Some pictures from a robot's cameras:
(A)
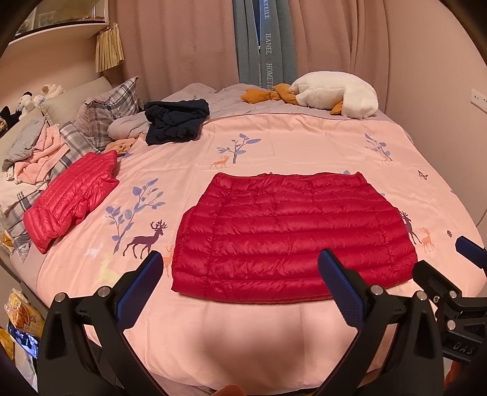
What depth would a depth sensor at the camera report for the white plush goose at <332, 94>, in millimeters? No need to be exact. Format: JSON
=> {"value_mm": 735}
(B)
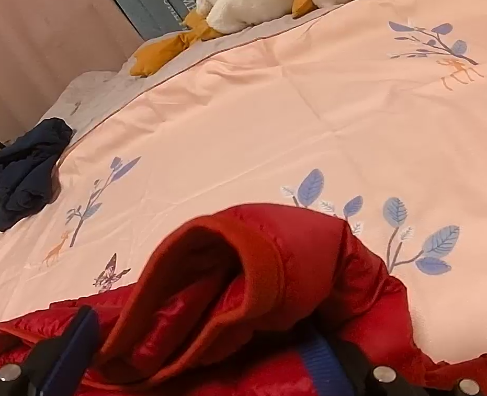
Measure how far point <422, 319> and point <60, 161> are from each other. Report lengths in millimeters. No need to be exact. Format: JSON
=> {"value_mm": 742}
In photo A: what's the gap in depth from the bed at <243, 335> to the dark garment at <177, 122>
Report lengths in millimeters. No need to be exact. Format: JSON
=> {"value_mm": 501}
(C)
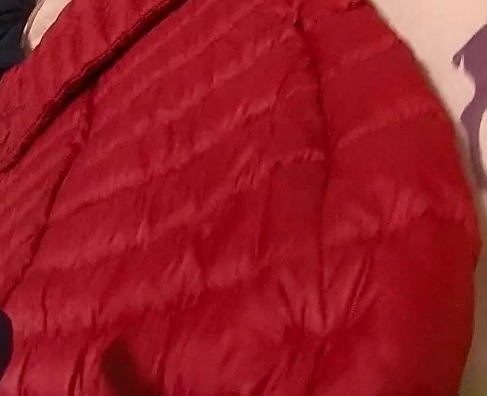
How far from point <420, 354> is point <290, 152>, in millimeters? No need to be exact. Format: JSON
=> {"value_mm": 75}
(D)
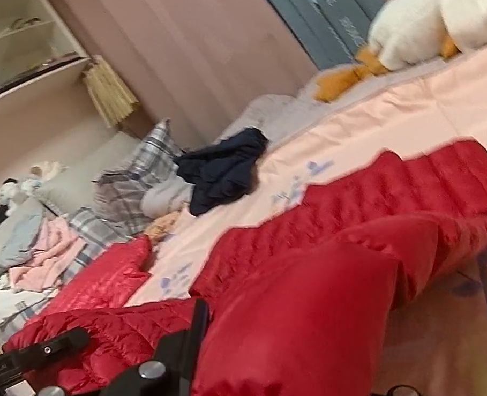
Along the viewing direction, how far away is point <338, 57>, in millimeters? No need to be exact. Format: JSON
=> {"value_mm": 1381}
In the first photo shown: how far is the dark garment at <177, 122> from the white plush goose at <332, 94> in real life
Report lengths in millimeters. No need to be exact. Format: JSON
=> {"value_mm": 738}
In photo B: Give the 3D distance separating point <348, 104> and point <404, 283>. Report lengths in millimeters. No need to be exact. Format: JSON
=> {"value_mm": 234}
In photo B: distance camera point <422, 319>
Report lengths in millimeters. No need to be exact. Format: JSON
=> {"value_mm": 149}
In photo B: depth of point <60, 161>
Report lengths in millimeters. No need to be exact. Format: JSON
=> {"value_mm": 656}
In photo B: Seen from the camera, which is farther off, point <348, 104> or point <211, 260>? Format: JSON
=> {"value": "point <348, 104>"}
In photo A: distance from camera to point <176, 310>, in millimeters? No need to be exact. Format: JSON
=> {"value_mm": 252}
